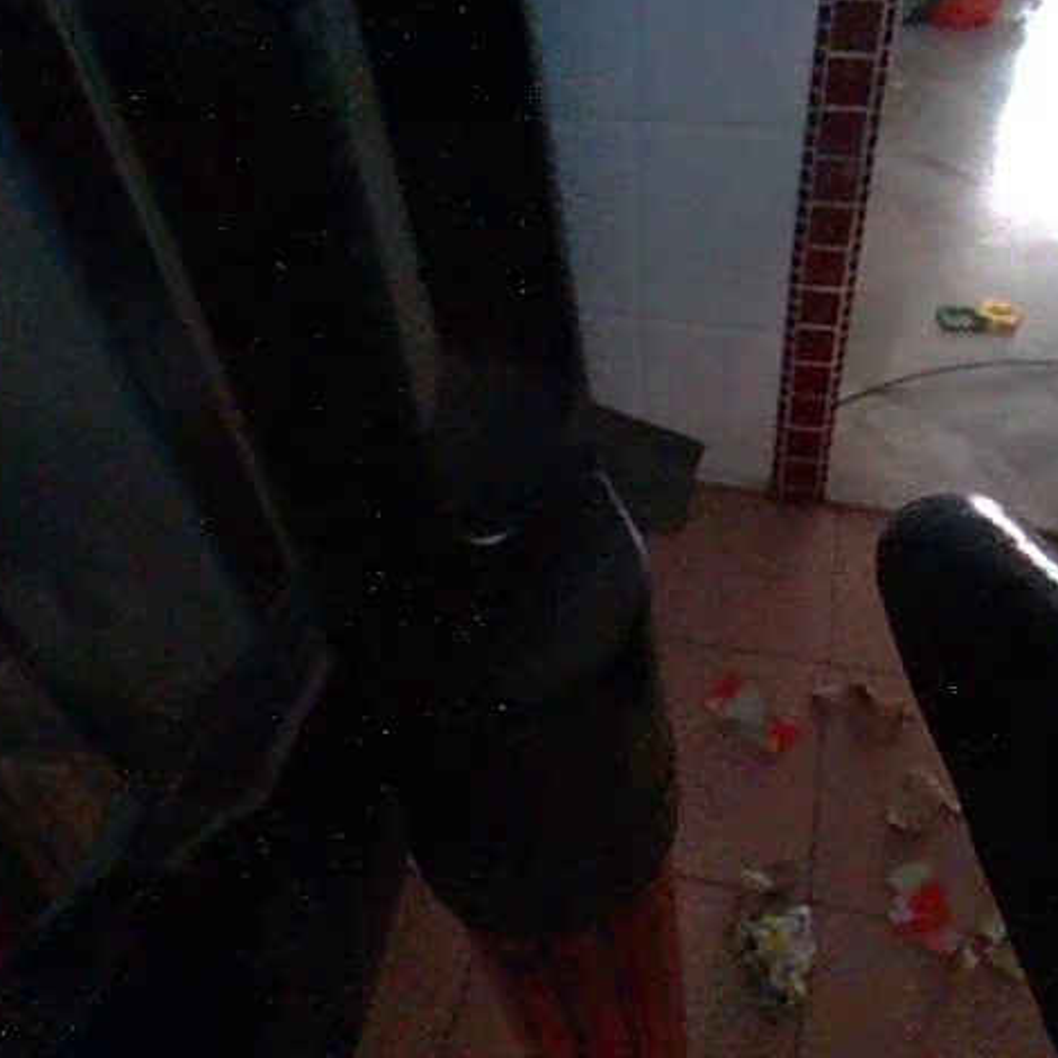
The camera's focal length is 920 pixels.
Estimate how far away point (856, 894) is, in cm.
84.0
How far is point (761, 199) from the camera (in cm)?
100.3
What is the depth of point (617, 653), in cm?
6.6
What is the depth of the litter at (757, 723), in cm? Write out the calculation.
True size ≈ 10.6 cm
Edges: (717, 682), (785, 751)
Size in the image = √((785 - 717)² + (751 - 682)²) = 97 px
Distance from the camera = focal length · true size / size in the image = 920 · 10.6 / 97 = 100.5 cm
